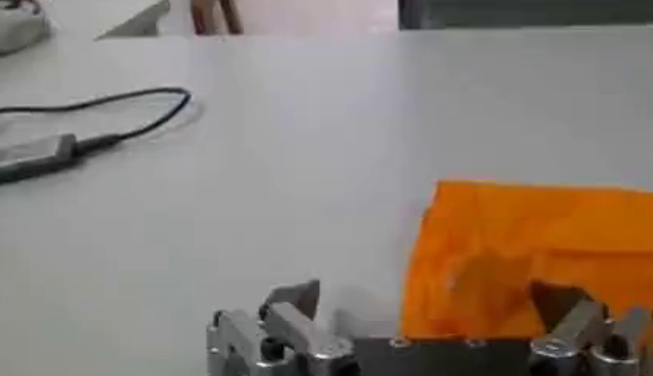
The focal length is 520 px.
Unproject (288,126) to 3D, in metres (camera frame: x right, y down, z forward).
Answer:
(-0.027, -0.047, 0.401)

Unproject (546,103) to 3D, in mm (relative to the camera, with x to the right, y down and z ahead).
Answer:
(176, -68, 393)

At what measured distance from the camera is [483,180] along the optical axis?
1.020ft

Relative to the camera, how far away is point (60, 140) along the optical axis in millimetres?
380

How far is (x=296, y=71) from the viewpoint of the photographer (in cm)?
50.3

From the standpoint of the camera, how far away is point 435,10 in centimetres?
140.5

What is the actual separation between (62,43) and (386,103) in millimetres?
432

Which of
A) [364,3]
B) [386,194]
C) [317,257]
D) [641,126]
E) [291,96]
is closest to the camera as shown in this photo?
[317,257]

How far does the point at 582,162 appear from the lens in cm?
31.5

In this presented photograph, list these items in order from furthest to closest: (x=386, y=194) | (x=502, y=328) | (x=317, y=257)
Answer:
(x=386, y=194) > (x=317, y=257) > (x=502, y=328)

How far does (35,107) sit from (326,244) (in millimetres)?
310

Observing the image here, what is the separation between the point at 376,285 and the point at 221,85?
0.301m

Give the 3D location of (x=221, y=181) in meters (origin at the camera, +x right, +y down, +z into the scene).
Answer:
(-0.066, -0.004, 0.343)

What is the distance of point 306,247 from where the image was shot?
277 mm

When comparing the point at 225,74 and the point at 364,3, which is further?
the point at 364,3

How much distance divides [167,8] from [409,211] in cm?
67.2

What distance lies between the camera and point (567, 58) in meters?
0.471

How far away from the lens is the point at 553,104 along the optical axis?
0.389m

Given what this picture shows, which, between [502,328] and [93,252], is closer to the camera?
[502,328]

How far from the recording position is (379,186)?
318 millimetres

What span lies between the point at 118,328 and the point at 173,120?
22.0 cm

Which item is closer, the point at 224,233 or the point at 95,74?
the point at 224,233

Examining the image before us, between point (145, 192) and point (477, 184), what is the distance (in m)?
0.204
